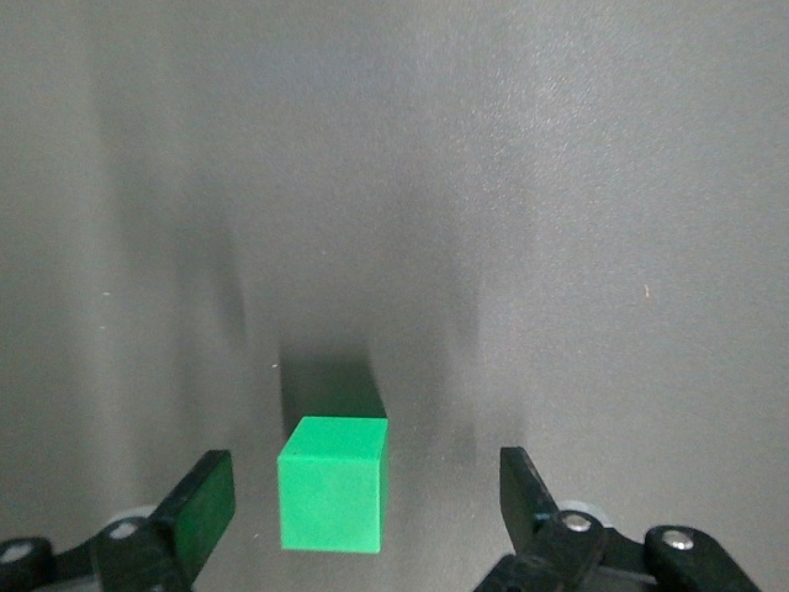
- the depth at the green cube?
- It's 16.0 centimetres away.
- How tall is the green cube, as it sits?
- It's 3.6 centimetres tall.
